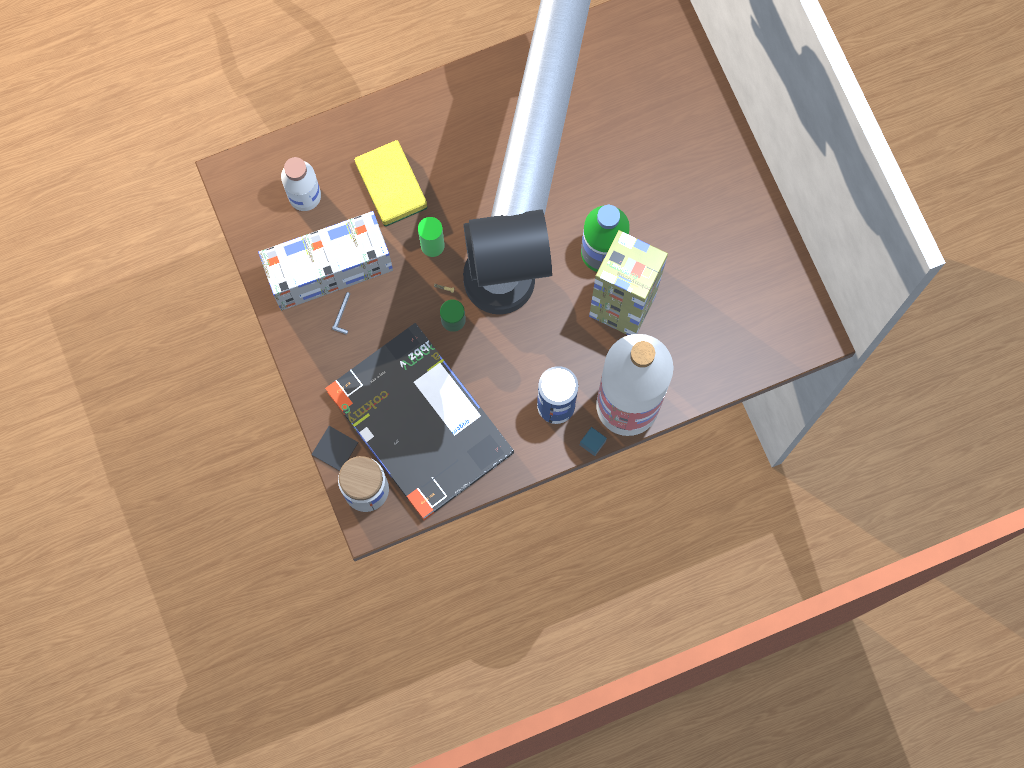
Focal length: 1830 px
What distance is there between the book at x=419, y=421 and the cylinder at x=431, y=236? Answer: 0.26 meters
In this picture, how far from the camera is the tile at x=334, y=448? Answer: 2.54 meters
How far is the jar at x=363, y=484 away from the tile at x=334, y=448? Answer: 0.13 meters
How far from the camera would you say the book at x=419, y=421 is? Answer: 2.52 meters
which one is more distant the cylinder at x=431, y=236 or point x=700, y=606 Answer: point x=700, y=606
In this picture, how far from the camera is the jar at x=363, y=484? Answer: 2.43 meters
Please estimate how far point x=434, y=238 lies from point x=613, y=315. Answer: 0.27 meters
